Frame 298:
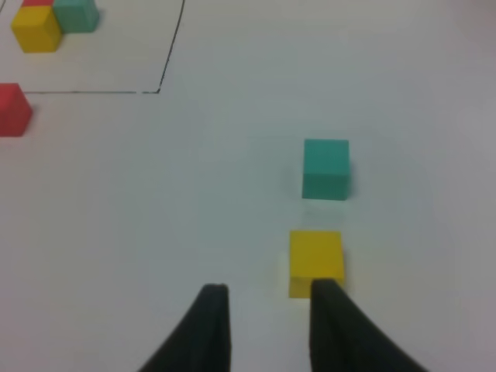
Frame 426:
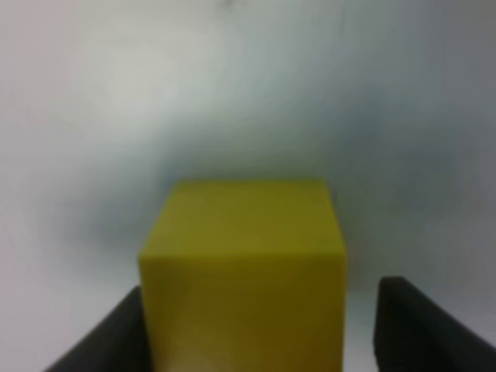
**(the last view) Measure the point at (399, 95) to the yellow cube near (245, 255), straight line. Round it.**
~5 cm

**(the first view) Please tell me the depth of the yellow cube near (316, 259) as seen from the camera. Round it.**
~36 cm

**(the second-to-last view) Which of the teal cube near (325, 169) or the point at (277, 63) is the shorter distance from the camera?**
the teal cube near (325, 169)

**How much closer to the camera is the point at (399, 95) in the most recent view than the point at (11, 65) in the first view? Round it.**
46 cm

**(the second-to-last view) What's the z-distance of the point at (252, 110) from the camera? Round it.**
~51 cm

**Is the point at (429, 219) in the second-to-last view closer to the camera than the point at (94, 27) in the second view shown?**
nope

